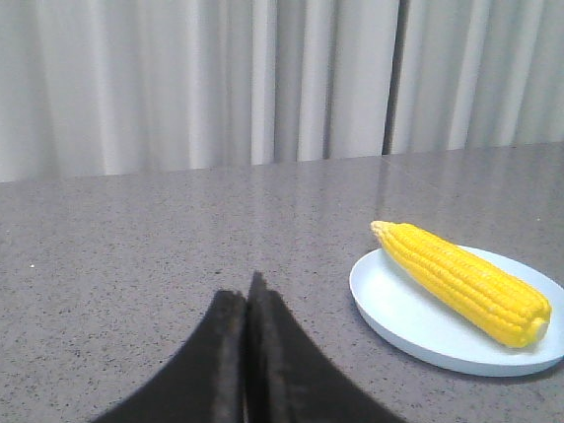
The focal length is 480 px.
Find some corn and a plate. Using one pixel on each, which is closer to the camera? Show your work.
Corn: at (499, 303), depth ≈ 36.8 cm
Plate: at (407, 316), depth ≈ 41.0 cm
Compare the depths: 36.8 < 41.0
Closer to the camera: corn
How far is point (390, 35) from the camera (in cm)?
79.9
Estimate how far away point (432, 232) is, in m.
0.568
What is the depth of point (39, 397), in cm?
33.2
